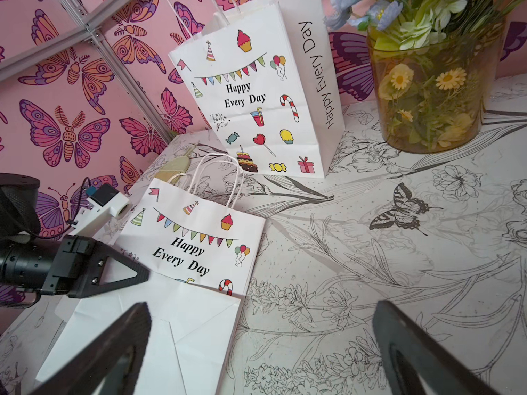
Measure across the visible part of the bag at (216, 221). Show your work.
True size ~ 20.2 cm
Opposite edges: (140, 199), (261, 234)
Size in pixels = sqrt((261 - 140)**2 + (234 - 199)**2) = 126 px
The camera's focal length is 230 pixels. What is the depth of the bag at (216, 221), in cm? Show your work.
Distance = focal length * true size / size in pixels = 230 * 20.2 / 126 = 36.9 cm
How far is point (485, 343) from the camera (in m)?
0.212
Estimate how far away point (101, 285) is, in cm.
30.7
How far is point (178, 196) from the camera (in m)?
0.395
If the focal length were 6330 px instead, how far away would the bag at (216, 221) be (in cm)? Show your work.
Distance = focal length * true size / size in pixels = 6330 * 20.2 / 126 = 1014.8 cm
